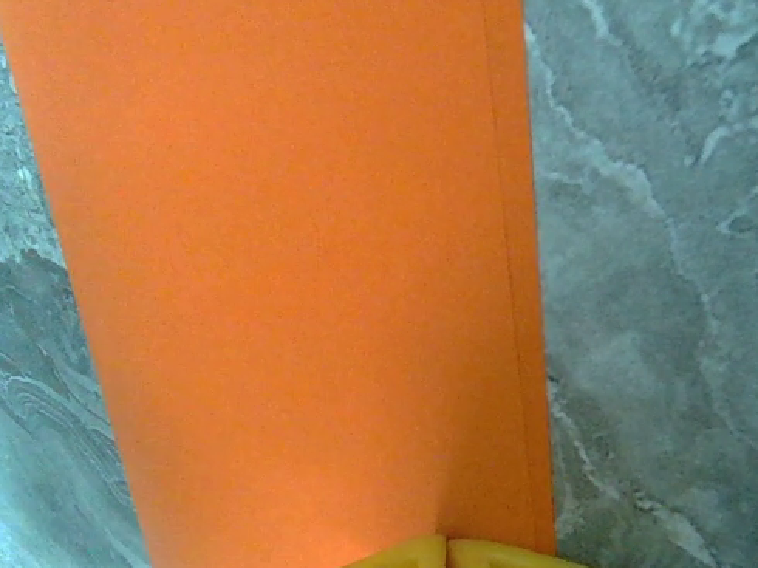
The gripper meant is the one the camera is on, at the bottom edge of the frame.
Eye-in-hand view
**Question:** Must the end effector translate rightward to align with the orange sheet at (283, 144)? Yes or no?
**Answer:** no

